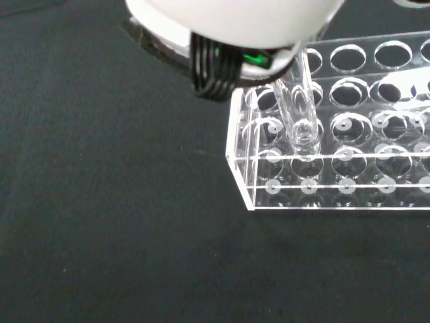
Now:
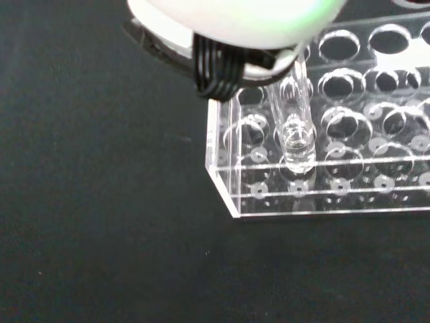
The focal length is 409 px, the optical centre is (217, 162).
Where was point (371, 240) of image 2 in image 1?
[376, 236]
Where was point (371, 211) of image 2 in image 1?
[375, 209]
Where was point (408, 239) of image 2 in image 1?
[411, 234]
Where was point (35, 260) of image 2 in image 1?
[60, 258]
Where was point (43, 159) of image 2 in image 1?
[70, 168]
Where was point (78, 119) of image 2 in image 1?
[103, 132]
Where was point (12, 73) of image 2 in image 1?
[43, 92]
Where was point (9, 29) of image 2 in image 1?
[40, 54]
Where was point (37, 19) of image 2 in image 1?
[66, 45]
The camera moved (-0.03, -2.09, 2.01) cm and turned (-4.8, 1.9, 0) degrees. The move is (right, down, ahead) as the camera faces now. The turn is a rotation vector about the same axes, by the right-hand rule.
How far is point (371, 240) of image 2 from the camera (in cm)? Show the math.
In image 1: (376, 236)
Lens distortion: small
Without the rotation = (376, 236) rotated by (4.8, -1.9, 0) degrees = (359, 200)
Disparity in y = 200 - 240 = -40 px
Pixels from centre = 200 - 162 = 38 px
Depth = (focal length * move down - pixels from centre * move ahead) / disparity = (409 * (-2.09) - 38 * 2.01) / (-40) = (-854.81 - 76.38) / (-40) = -931.19 / (-40) = 23.3 cm
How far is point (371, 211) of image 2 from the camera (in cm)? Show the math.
In image 1: (375, 209)
Lens distortion: small
Without the rotation = (375, 209) rotated by (4.8, -1.9, 0) degrees = (359, 174)
Disparity in y = 174 - 211 = -37 px
Pixels from centre = 174 - 162 = 12 px
Depth = (focal length * move down - pixels from centre * move ahead) / disparity = (409 * (-2.09) - 12 * 2.01) / (-37) = (-854.81 - 24.12) / (-37) = -878.93 / (-37) = 23.8 cm
